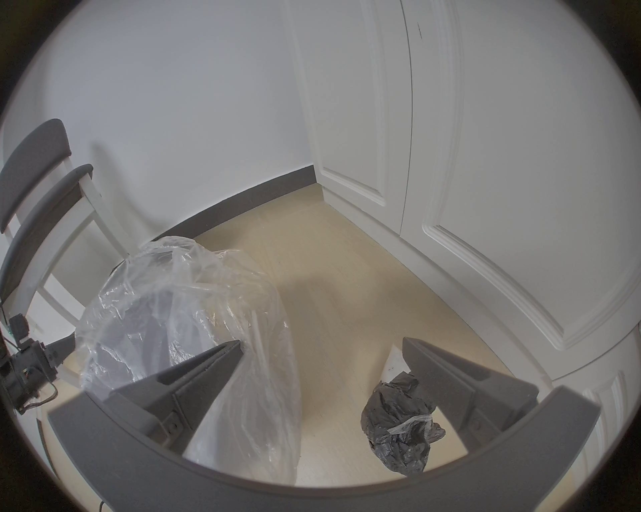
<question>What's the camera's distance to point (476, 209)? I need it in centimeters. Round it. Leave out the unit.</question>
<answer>17</answer>
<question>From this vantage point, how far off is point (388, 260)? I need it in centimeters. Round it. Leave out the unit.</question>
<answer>42</answer>
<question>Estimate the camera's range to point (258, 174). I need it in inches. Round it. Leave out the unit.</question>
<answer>27</answer>
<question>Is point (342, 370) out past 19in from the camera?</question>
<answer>No</answer>
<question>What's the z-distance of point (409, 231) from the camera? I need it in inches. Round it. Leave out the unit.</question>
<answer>12</answer>
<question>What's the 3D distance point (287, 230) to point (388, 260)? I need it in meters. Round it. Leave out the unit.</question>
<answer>0.34</answer>
